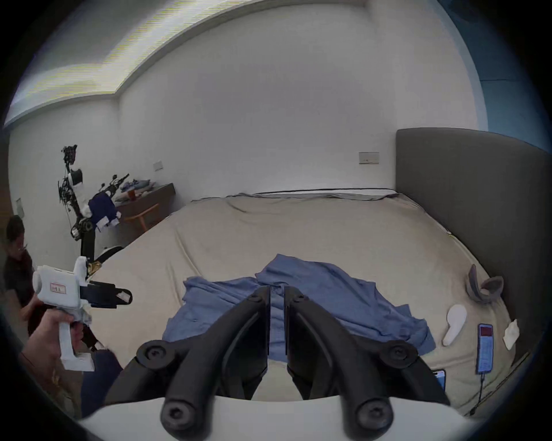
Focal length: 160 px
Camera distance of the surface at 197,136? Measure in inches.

Depth: 52.8 in.

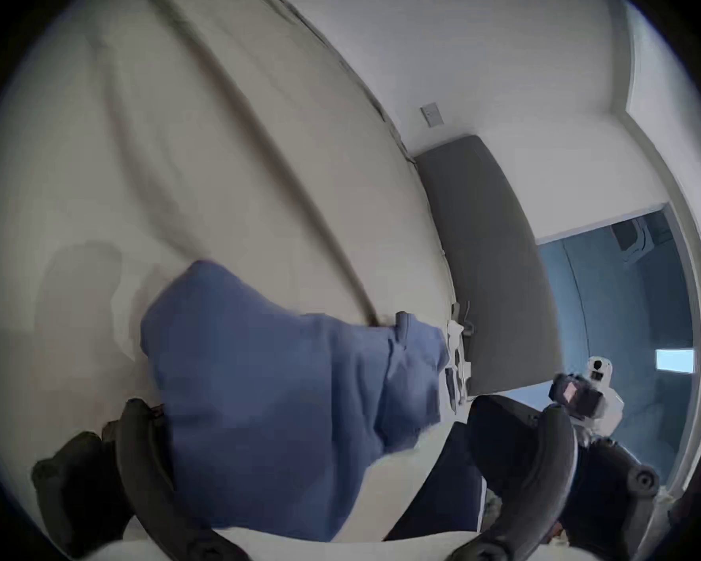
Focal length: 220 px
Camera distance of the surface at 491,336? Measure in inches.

Depth: 34.8 in.

